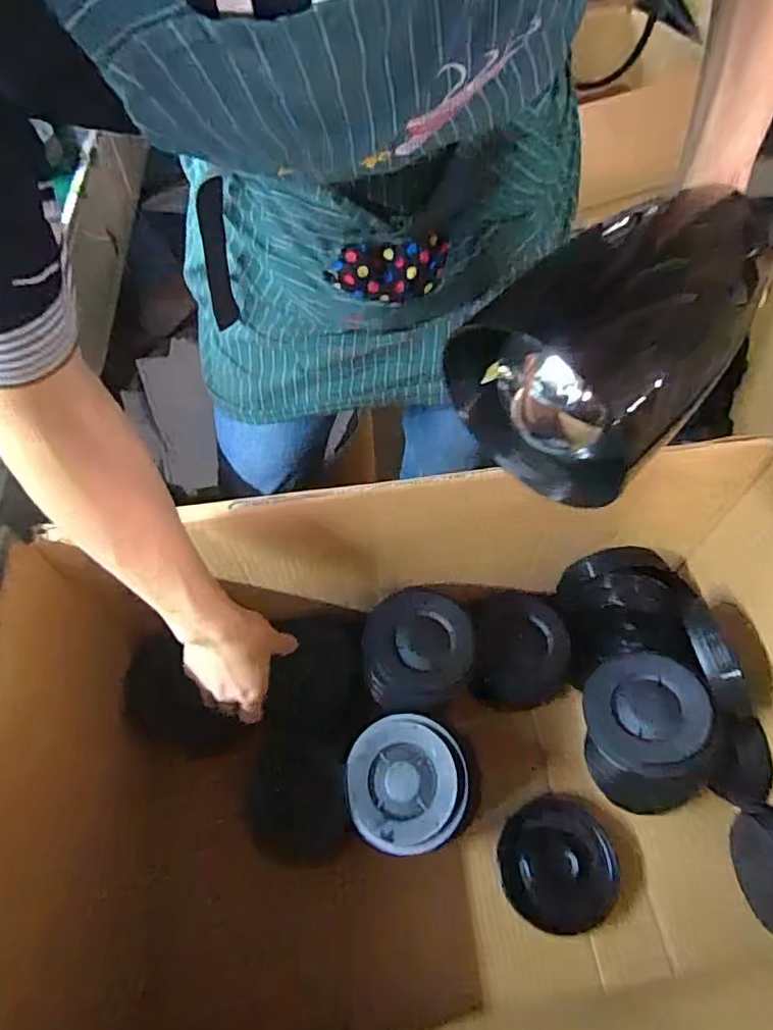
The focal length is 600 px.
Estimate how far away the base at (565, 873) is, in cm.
65.4
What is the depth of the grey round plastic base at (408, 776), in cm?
59.4
